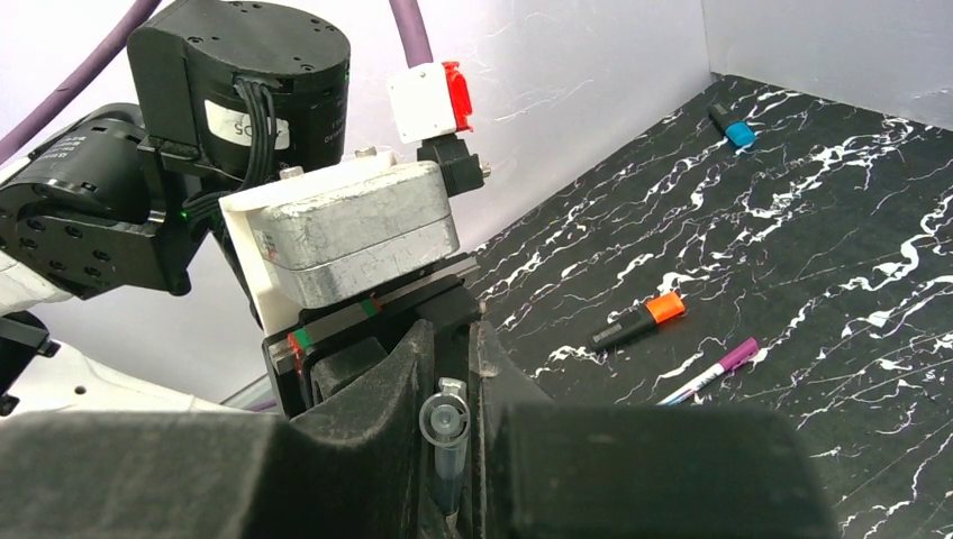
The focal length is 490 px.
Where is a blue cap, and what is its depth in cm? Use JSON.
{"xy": [740, 134], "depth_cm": 64.0}
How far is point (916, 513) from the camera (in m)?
0.34
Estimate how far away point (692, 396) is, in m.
0.46
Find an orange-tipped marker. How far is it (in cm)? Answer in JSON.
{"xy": [660, 309], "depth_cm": 51.7}
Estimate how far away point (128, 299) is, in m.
0.60
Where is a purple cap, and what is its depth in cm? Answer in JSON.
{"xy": [736, 358], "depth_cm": 45.6}
